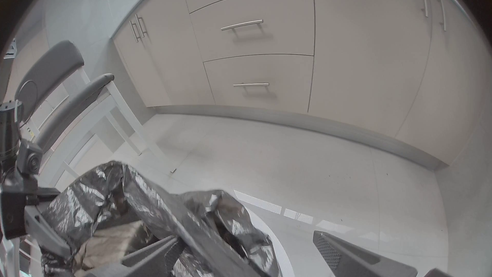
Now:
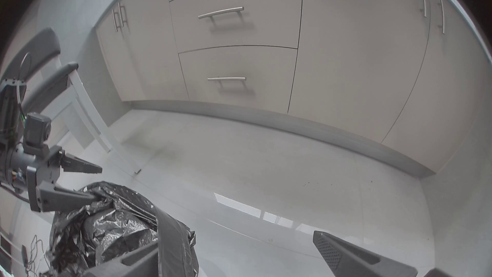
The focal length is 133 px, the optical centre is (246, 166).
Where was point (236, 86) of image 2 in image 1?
[260, 90]
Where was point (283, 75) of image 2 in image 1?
[302, 80]
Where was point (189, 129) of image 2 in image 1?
[216, 130]
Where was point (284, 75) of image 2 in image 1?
[303, 80]
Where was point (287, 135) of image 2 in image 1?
[307, 133]
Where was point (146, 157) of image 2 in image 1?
[180, 158]
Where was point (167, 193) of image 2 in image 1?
[203, 188]
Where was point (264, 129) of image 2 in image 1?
[286, 128]
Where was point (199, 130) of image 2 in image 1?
[226, 131]
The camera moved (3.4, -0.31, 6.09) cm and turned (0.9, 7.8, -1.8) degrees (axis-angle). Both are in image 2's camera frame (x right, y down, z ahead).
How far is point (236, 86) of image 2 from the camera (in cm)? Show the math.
Same point in image 1: (260, 90)
Lens distortion: too large to triangulate
Depth ≈ 44.3 cm
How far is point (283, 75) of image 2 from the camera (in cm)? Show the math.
Same point in image 1: (302, 80)
Lens distortion: too large to triangulate
Depth ≈ 36.0 cm
